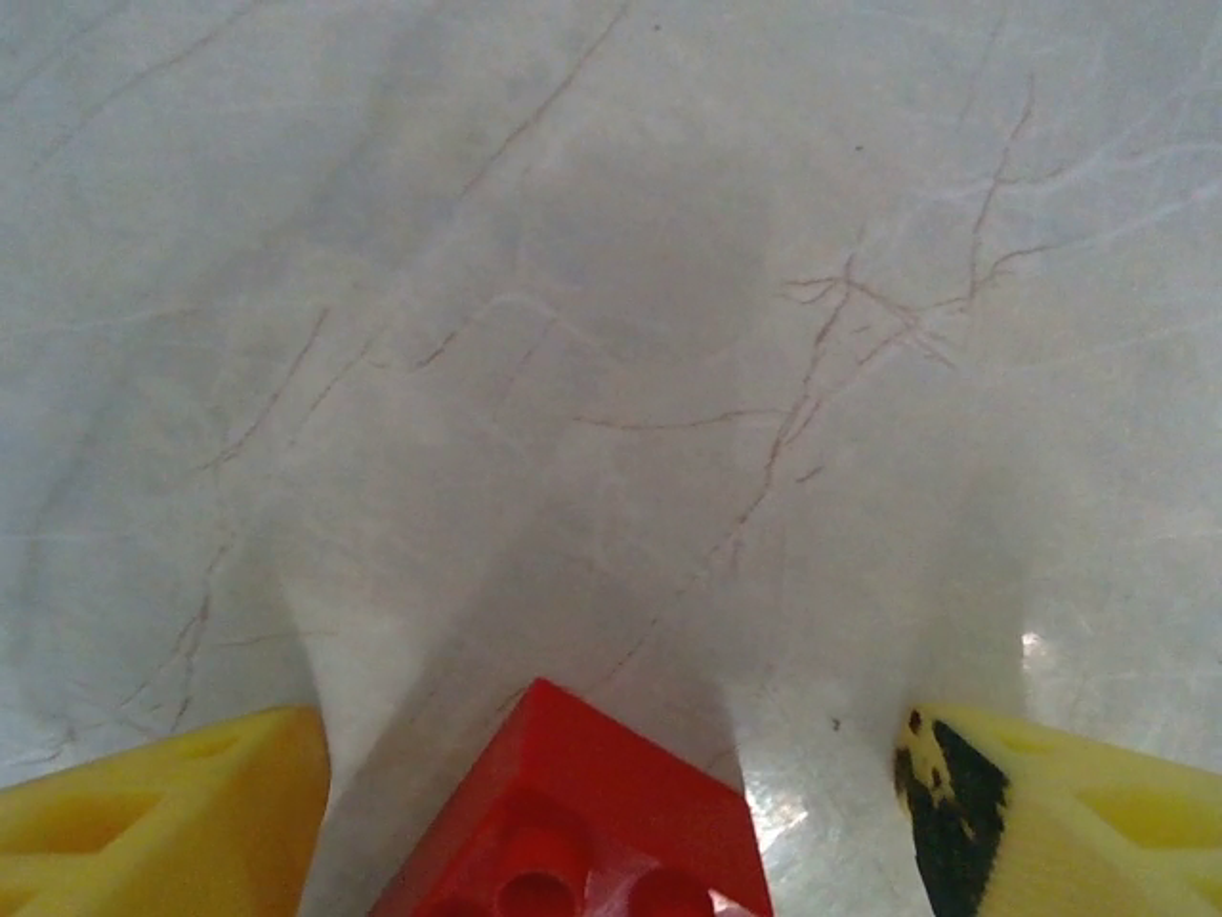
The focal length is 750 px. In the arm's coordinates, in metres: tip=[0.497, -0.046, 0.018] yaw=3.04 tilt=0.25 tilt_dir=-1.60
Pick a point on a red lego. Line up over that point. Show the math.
Red lego: pixel (575, 849)
Going straight down, the gripper lands at: (614, 744)
Error right in the picture ≈ -0.003 m
Error up in the picture ≈ 0.002 m
Picture right, in the arm's axes = (cos(yaw), sin(yaw)) = (cos(3.04), sin(3.04)) = (-0.995, 0.101)
Picture up, in the arm's axes = (-sin(yaw), cos(yaw)) = (-0.101, -0.995)
Move = error right × picture right + error up × picture up = -0.003 × (-0.995, 0.101) + 0.002 × (-0.101, -0.995) = (0.003, -0.002) m
New position = tip + move = (0.497, -0.046) + (0.003, -0.002) = (0.500, -0.048) m
Length of the move = √(0.003² + (-0.002)²) = 0.004 m
Lined up to begin with (within 0.02 m)? 0.004 < 0.02, so yes
